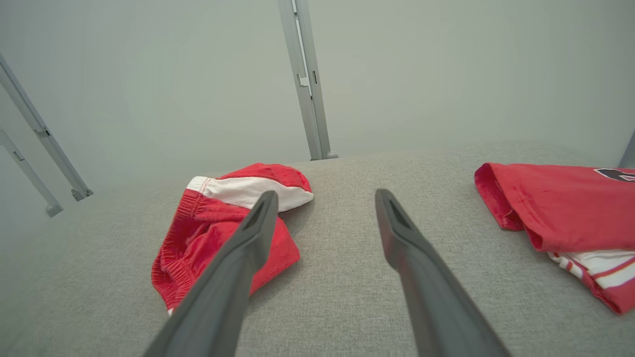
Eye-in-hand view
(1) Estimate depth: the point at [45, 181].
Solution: Around 915mm
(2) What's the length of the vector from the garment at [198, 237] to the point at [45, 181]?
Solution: Around 1167mm
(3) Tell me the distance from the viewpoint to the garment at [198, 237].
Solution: Around 240mm
